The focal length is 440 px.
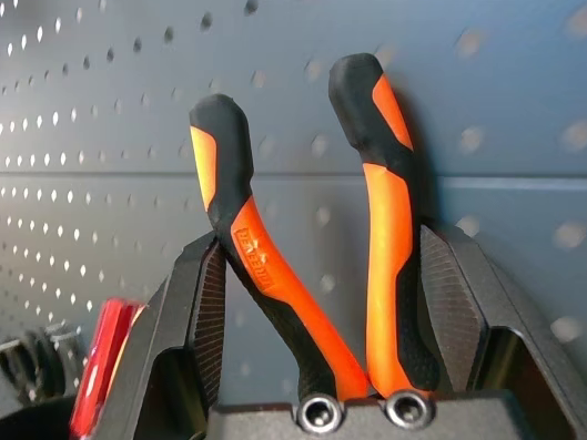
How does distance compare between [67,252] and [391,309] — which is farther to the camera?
[67,252]

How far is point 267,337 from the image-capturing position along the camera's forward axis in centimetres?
18.5

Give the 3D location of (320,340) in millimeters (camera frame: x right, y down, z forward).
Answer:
(7, 33, 121)

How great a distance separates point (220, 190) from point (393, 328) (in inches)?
2.41

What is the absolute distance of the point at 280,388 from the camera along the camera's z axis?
0.185 meters

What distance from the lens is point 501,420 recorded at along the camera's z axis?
0.220ft

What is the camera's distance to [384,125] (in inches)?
4.70

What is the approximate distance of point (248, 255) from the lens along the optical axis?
12.2cm

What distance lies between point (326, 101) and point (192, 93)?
7.2 cm

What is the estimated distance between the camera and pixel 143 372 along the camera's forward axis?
0.086 m

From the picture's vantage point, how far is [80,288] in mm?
302

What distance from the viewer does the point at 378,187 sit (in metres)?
0.121

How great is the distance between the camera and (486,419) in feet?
0.221

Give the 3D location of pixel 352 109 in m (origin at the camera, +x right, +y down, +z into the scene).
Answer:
(0.016, -0.031, 0.120)

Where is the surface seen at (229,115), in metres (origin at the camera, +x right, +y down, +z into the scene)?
(-0.018, -0.030, 0.123)

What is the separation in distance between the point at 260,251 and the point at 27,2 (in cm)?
27.6

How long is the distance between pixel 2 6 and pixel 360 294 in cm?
33.2

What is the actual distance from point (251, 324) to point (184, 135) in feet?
0.296

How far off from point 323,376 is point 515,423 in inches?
2.35

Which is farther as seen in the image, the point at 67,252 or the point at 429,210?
the point at 67,252

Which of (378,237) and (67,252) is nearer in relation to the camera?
(378,237)
